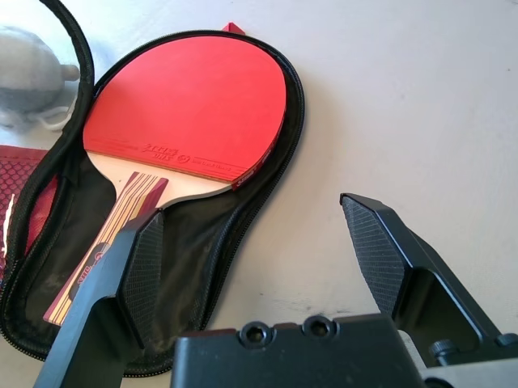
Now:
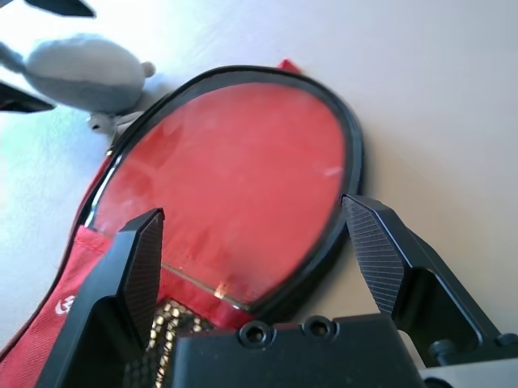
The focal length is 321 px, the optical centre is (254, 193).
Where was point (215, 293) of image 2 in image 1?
hidden
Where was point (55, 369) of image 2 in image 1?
on the gripper
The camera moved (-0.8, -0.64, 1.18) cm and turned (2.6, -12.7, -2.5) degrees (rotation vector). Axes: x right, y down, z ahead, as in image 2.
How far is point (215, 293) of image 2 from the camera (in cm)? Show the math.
Match in image 1: hidden, so can't triangulate
Depth: about 16.9 cm
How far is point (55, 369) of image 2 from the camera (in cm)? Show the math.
Match in image 1: it moves with the camera, so can't triangulate
Depth: about 6.2 cm
